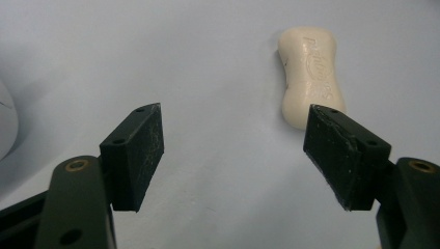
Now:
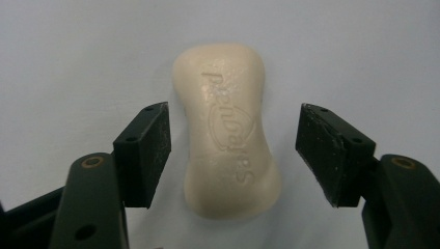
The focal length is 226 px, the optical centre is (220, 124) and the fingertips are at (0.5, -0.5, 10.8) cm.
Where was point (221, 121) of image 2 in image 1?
[314, 63]
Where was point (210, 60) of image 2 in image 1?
[307, 31]
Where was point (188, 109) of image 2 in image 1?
[291, 57]
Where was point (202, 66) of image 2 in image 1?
[303, 33]
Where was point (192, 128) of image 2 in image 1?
[294, 67]
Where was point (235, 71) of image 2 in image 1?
[322, 39]
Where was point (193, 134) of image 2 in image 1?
[295, 70]
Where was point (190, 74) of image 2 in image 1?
[295, 37]
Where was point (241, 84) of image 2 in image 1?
[325, 46]
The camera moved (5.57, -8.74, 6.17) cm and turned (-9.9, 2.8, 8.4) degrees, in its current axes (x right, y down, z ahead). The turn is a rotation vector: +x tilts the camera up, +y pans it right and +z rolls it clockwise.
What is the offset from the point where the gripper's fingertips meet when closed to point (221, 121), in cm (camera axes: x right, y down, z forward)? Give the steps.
Match in image 1: (314, 63)
Lens distortion: small
With the camera's turn undone = (314, 63) rotated by (9.9, -2.8, -8.4) degrees = (294, 7)
Parallax in y = 7 - 121 = -114 px
Pixels from centre = 7 - 124 = -117 px
Depth = (focal length · move down - pixels from centre · move ahead) / parallax = (226 · (-8.74) - (-117) · 6.17) / (-114) = (-1975.24 - (-721.89)) / (-114) = -1253.35 / (-114) = 11.0 cm
Right of the camera = (x - centre x) · depth / focal length = (221 - 220) · 11.0 / 226 = 0.0 cm
Down from the camera = (y - centre y) · depth / focal length = (121 - 124) · 11.0 / 226 = -0.1 cm
From the fingertips = (right, down, depth) - fingertips = (0.0, -0.1, 11.0) - (0.5, -0.5, 10.8) = (-0.5, 0.4, 0.2) cm
Between the fingers? yes
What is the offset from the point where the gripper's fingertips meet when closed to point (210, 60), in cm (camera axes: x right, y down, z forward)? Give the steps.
Match in image 1: (307, 31)
Lens distortion: small
With the camera's turn undone = (307, 31) rotated by (9.9, -2.8, -8.4) degrees = (284, -29)
Parallax in y = -29 - 60 = -89 px
Pixels from centre = -29 - 124 = -153 px
Depth = (focal length · move down - pixels from centre · move ahead) / parallax = (226 · (-8.74) - (-153) · 6.17) / (-89) = (-1975.24 - (-944.01)) / (-89) = -1031.23 / (-89) = 11.6 cm
Right of the camera = (x - centre x) · depth / focal length = (210 - 220) · 11.6 / 226 = -0.5 cm
Down from the camera = (y - centre y) · depth / focal length = (60 - 124) · 11.6 / 226 = -3.3 cm
From the fingertips = (right, down, depth) - fingertips = (-0.5, -3.3, 11.6) - (0.5, -0.5, 10.8) = (-1.0, -2.8, 0.8) cm
Between the fingers? no
